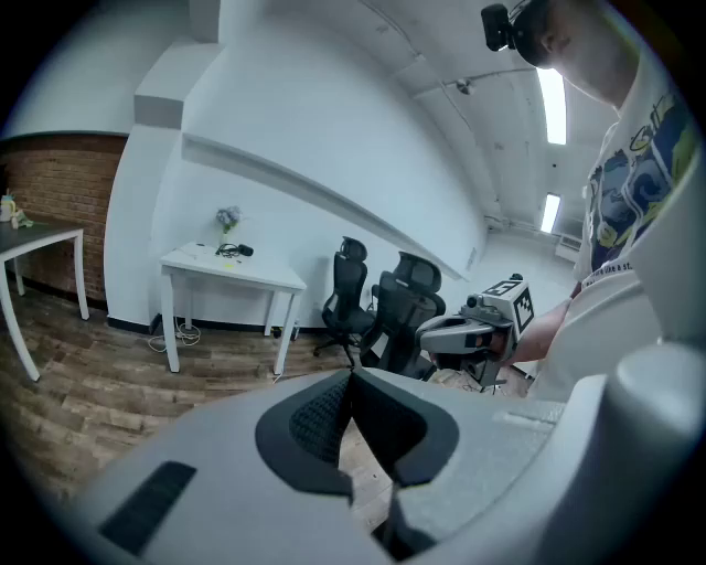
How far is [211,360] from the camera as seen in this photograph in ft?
3.179

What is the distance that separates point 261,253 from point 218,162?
828 millimetres

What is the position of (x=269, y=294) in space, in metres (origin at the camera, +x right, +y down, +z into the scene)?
(-0.794, 0.117, 1.483)

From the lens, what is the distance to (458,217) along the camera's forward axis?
107.30 inches

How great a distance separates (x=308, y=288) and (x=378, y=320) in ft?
2.899

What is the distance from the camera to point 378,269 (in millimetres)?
2198

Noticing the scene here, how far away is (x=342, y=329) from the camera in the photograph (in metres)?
1.467

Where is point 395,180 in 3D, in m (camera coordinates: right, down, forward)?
(0.478, -1.152, 1.690)

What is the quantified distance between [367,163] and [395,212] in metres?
0.630

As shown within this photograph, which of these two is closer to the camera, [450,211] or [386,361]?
[386,361]

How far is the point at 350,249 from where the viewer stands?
4.615 ft

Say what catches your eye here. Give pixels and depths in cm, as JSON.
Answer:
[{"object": "hair dryer", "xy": [237, 251], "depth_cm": 111.5}]

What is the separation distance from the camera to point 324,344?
5.541 feet

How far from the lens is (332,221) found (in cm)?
162.2

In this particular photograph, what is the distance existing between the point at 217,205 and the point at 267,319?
1117 mm

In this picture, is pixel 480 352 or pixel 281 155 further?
pixel 281 155

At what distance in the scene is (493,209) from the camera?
119.18 inches

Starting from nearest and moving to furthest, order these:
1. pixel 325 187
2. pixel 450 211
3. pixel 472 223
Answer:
1. pixel 325 187
2. pixel 450 211
3. pixel 472 223
